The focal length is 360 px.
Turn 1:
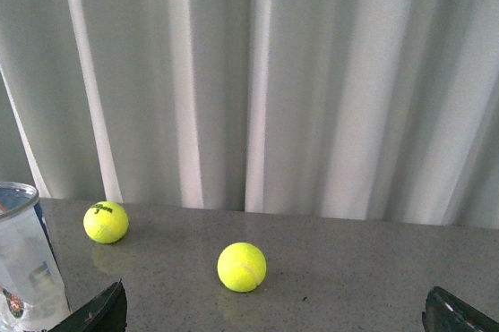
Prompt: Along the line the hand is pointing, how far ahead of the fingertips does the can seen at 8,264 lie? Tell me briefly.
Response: Estimated 0.13 meters.

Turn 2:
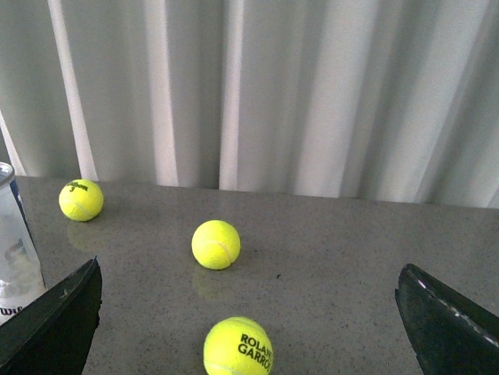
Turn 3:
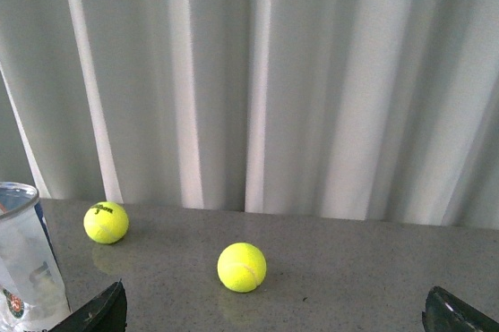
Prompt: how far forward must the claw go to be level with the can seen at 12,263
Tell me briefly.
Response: Approximately 0.13 meters.

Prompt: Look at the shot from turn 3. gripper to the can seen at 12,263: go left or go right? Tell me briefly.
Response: Should be left.

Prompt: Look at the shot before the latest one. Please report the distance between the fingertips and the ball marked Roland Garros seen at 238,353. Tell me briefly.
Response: roughly 0.24 meters

